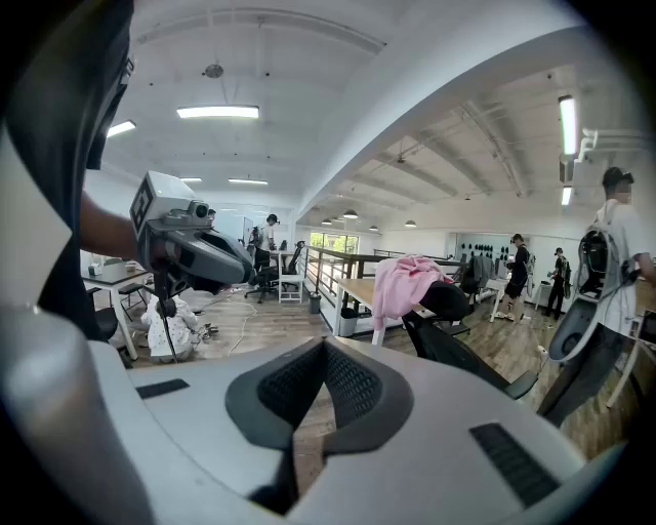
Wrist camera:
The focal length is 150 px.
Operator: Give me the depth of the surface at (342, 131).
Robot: Close to 189.1 cm.
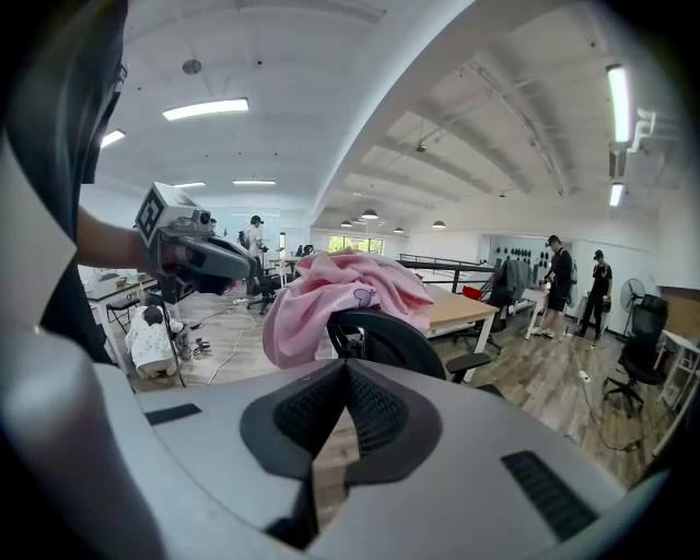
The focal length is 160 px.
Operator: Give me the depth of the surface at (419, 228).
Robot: Close to 583.8 cm.
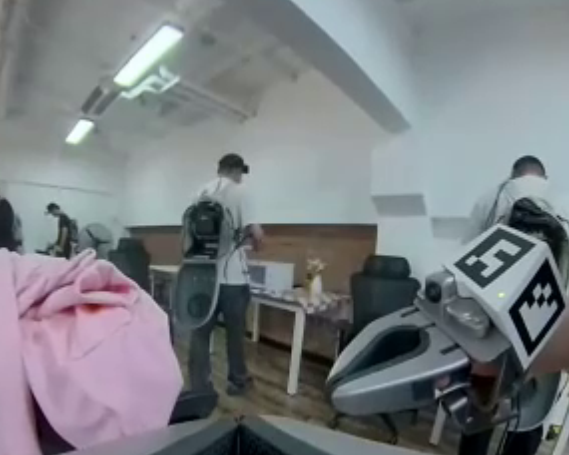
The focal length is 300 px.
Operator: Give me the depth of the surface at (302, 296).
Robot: Close to 249.6 cm.
